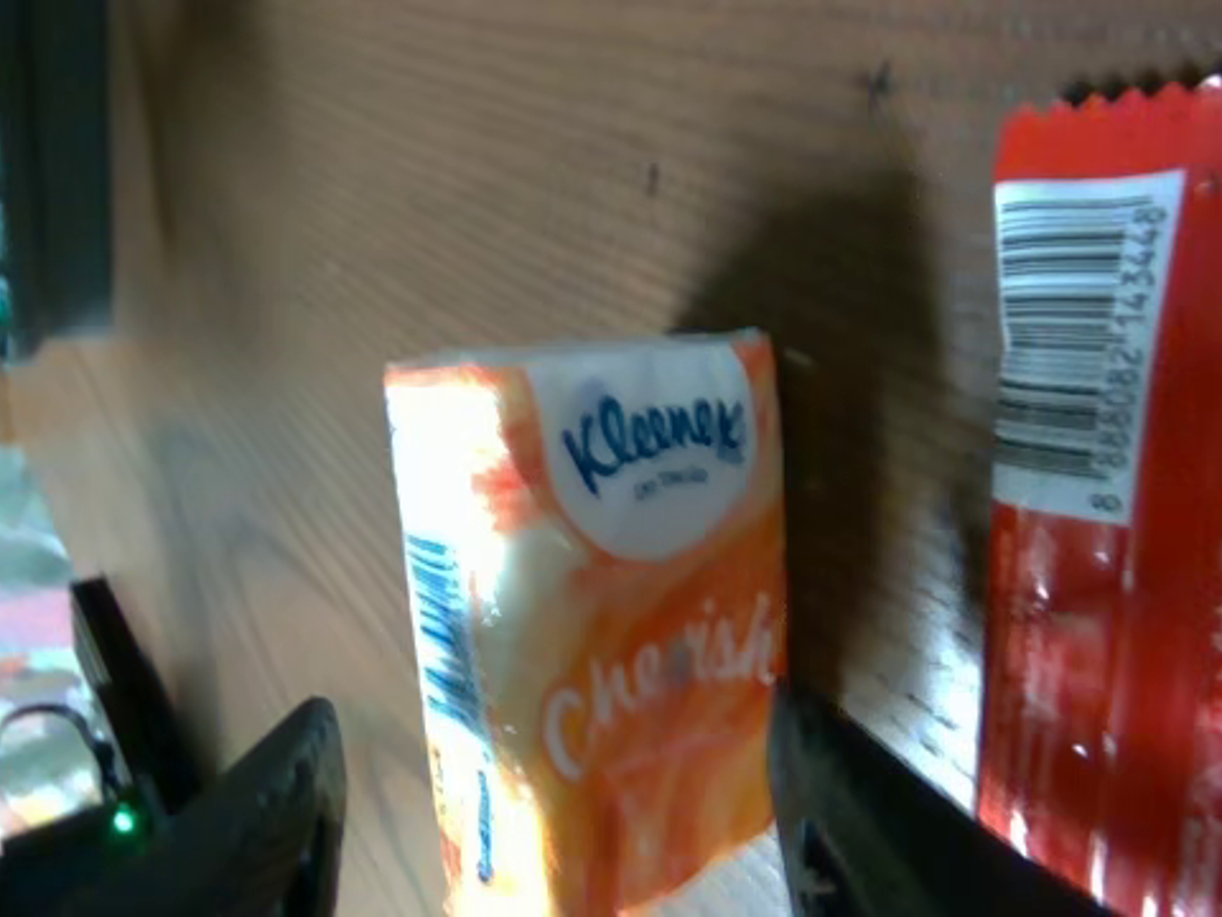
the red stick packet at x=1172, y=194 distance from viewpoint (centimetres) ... 7.3
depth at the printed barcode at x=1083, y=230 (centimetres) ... 7.7
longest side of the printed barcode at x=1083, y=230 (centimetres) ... 3.2
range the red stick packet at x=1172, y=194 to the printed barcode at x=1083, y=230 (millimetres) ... 7
